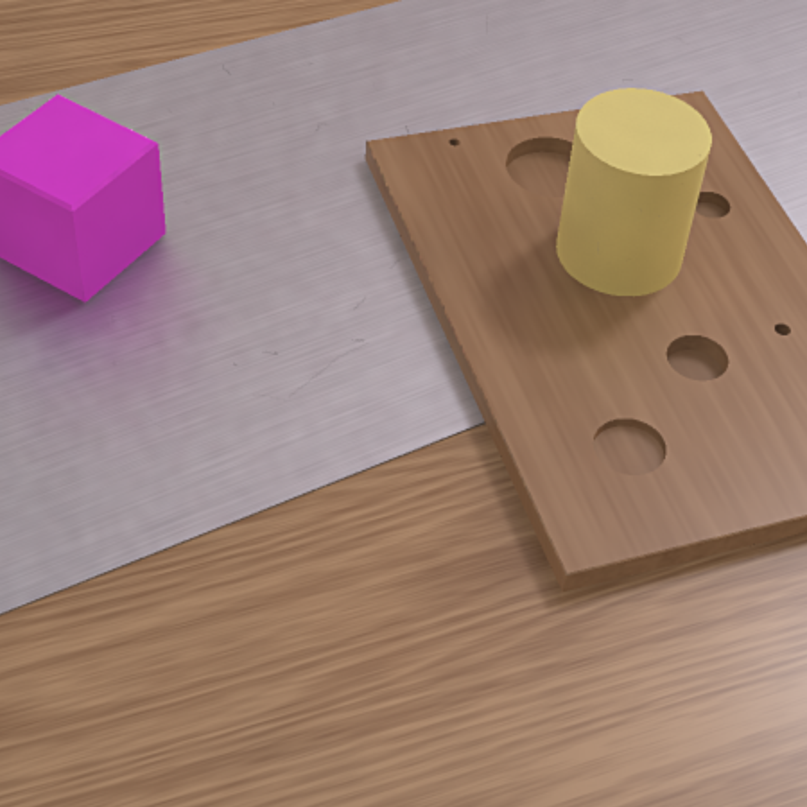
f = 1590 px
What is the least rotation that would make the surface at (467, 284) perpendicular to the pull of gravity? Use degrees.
0
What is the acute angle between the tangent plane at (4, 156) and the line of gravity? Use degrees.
90
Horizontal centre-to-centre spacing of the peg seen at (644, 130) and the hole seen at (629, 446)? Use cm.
9
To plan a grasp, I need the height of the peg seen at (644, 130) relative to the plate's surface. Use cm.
5
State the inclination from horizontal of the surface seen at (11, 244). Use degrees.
90
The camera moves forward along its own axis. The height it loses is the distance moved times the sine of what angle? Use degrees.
48
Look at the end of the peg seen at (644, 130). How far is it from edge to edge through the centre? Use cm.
5
